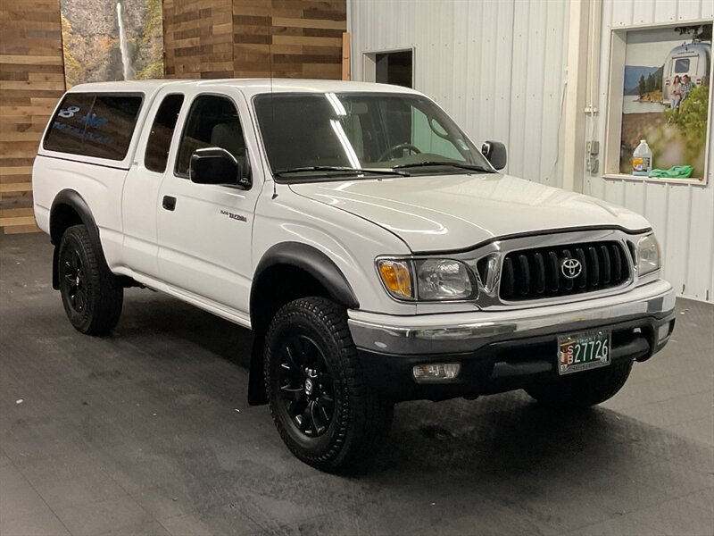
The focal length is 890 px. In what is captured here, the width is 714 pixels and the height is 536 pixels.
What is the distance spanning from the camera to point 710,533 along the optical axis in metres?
3.39

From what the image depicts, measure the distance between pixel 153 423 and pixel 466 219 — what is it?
2.01 metres

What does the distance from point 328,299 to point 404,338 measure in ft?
1.76

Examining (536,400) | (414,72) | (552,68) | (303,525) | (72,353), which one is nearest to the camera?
(303,525)

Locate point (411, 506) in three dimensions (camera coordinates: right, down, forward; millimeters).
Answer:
(224, 969, 3609)

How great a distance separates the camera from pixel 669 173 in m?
7.80

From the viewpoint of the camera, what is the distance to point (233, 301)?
4.51 metres

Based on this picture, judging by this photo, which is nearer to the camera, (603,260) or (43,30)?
(603,260)

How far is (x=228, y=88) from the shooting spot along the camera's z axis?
4812 millimetres

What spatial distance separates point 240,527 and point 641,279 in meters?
2.06

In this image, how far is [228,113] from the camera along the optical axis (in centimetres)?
481

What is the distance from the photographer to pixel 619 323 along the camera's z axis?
3768 millimetres

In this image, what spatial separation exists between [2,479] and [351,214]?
1906 mm

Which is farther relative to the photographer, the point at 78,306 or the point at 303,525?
the point at 78,306

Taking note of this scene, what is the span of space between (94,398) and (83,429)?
0.49 meters

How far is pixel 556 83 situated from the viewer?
28.4 ft

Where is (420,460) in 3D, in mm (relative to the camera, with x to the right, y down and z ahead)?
(294, 886, 4082)

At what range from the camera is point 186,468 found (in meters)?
3.97

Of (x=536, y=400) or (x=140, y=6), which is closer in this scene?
(x=536, y=400)

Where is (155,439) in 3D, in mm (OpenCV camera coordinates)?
(-984, 836, 4332)

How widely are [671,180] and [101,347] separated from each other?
495cm

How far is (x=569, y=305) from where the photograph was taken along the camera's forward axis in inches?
144

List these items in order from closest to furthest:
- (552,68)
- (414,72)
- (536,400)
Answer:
(536,400), (552,68), (414,72)
